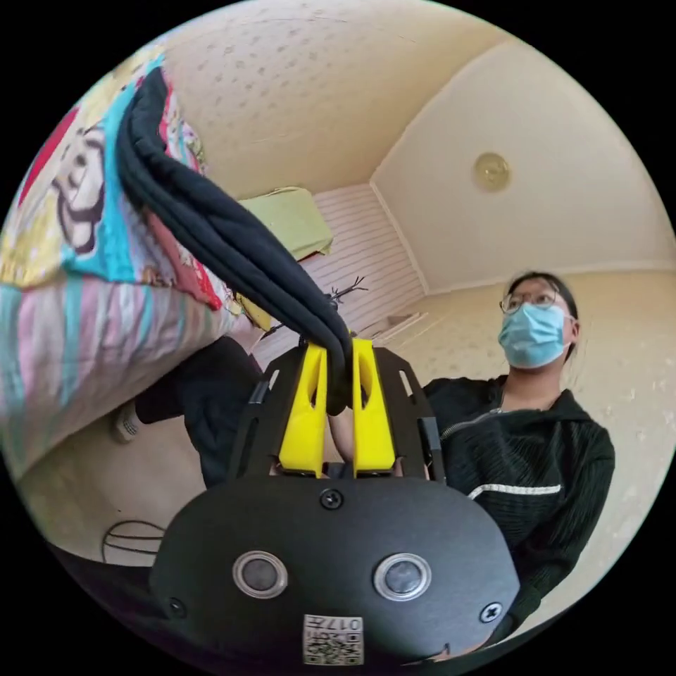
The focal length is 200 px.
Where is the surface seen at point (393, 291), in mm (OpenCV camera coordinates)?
(876, -880, 3143)

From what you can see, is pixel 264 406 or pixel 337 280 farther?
pixel 337 280

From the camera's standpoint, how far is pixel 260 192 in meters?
2.030

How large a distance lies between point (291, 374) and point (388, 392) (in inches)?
1.83

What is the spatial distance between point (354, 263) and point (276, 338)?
5.428 ft

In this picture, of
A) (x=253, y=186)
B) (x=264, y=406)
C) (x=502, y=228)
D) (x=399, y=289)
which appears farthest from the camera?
(x=399, y=289)

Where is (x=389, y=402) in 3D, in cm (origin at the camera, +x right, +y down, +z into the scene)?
(2.1, 2.5, 8.2)

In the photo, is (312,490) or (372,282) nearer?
(312,490)

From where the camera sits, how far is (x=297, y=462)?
0.199 ft

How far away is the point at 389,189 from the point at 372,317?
7.055ft

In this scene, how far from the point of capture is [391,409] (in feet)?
0.261

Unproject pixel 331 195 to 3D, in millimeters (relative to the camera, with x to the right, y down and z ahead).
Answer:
(-154, -2402, 2656)

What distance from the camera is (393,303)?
317.7 cm

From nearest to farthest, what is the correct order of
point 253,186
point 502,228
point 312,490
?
point 312,490 → point 502,228 → point 253,186

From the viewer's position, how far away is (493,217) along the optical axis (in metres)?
1.438

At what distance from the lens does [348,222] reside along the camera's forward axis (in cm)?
280.4

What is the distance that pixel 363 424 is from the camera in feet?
0.241

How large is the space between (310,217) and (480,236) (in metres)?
2.172

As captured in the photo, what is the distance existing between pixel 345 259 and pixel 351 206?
0.943 meters

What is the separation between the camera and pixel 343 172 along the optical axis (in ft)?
7.558

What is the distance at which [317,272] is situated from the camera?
2829 mm

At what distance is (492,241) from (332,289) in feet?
7.316

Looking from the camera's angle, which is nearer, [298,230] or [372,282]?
[298,230]
